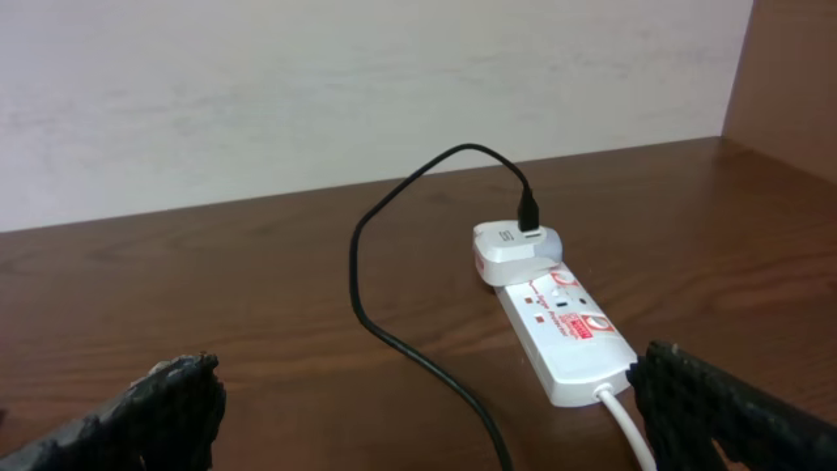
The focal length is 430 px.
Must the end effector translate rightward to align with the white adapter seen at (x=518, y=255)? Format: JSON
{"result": true}
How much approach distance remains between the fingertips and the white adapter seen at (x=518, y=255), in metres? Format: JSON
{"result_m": 0.225}
